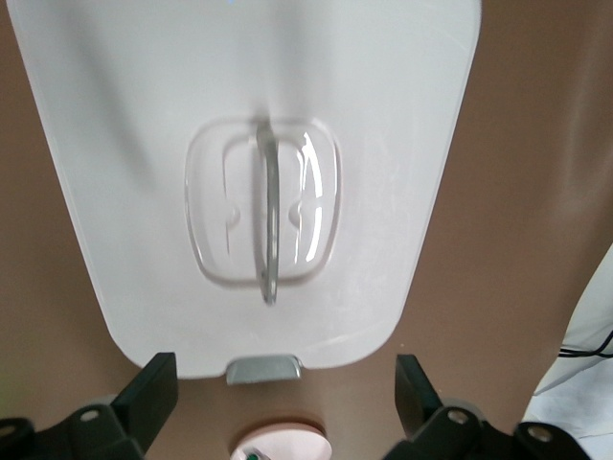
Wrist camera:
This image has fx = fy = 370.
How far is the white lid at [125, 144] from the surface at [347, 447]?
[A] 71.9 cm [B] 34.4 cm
[A] 71.9 cm
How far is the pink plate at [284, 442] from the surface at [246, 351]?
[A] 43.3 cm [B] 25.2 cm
[A] 43.3 cm
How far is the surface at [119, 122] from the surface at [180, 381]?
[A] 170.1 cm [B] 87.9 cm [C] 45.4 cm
[C] 45.4 cm
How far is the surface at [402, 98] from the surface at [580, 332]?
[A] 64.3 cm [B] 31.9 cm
[A] 64.3 cm
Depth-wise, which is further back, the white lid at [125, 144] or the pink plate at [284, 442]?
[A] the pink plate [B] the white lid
[A] the pink plate
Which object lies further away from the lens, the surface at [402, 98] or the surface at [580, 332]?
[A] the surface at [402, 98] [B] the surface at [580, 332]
[B] the surface at [580, 332]
